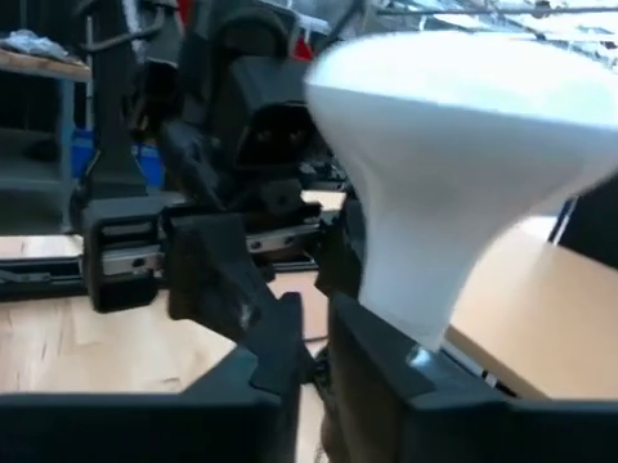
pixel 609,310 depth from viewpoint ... 82cm.
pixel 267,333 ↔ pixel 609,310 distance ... 95cm.
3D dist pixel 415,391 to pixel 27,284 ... 54cm.
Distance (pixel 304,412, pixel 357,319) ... 36cm.
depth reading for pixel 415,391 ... 6cm.
